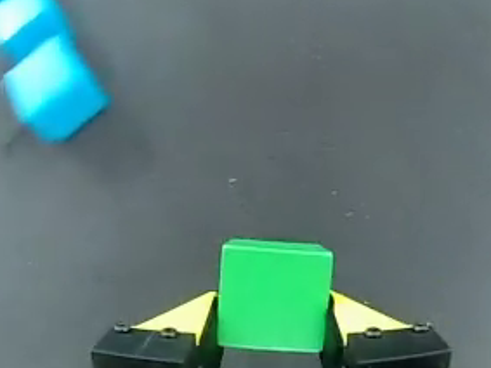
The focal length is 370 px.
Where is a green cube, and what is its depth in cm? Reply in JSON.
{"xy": [274, 294], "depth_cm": 9.9}
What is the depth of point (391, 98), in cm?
16.3
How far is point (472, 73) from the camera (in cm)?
16.7
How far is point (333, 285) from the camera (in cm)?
14.4
